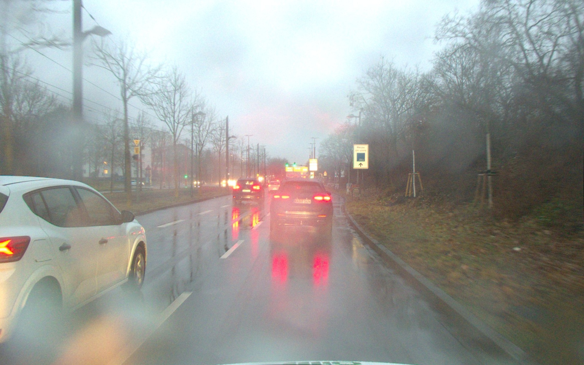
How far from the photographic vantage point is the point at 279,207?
1369 centimetres

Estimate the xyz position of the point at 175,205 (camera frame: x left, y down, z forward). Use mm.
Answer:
(7034, 1417, 28513)

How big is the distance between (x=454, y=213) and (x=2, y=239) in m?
13.4

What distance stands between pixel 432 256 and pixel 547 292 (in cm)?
331

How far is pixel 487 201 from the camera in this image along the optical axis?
51.0ft

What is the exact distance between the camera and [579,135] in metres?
11.3

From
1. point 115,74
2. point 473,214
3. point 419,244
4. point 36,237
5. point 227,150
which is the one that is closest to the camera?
point 36,237

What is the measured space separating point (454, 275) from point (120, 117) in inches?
946

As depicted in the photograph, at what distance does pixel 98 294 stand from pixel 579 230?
8.56 meters

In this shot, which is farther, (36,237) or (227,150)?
(227,150)

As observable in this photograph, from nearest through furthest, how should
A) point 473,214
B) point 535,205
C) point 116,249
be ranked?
point 116,249 → point 535,205 → point 473,214

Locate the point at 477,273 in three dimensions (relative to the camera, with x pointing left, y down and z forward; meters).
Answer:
(-2.88, 1.43, 7.83)

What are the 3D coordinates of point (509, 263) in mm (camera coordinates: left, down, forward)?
(-3712, 1400, 8576)

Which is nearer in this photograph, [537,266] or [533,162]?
[537,266]

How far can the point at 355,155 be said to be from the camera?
119 feet

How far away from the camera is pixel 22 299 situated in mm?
3766

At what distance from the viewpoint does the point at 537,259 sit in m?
8.51

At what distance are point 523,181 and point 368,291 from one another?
79.6ft

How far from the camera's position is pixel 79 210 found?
4.94m

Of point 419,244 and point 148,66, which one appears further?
point 148,66

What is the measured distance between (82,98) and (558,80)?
1417 centimetres

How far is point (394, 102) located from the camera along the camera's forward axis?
35.6 meters

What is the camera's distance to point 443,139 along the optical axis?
30.4m
